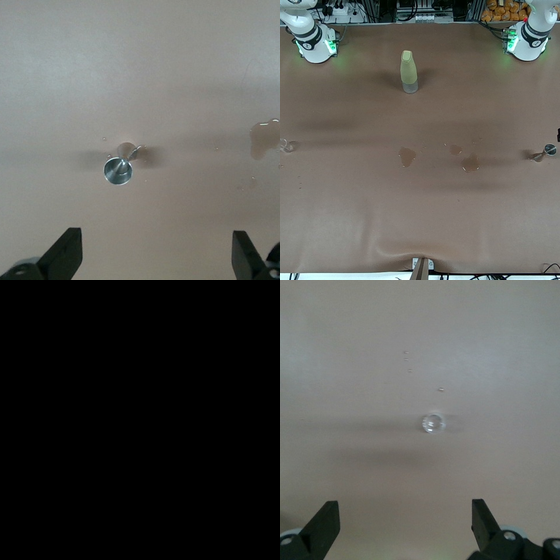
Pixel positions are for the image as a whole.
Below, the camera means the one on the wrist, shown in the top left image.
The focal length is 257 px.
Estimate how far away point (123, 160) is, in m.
0.429
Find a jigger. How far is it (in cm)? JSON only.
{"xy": [119, 171], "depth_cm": 42.8}
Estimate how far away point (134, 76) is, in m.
0.495
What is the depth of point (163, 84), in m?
0.502
